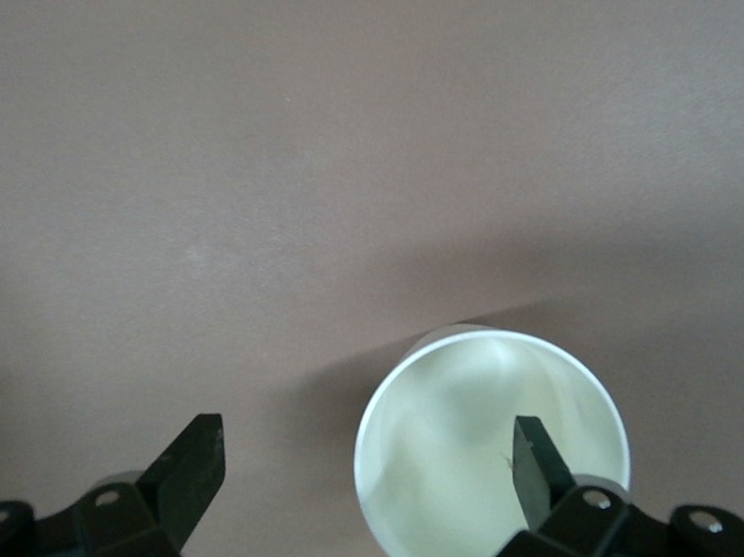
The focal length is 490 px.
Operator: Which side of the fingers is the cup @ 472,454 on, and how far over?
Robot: Roughly 0.041 meters right for the cup @ 472,454.
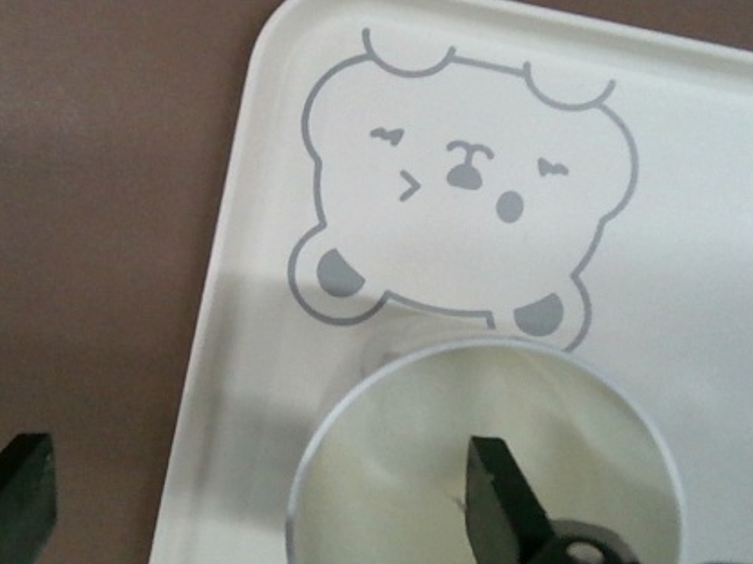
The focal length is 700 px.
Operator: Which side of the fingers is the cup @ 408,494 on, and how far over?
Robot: Roughly 0.041 meters right for the cup @ 408,494.
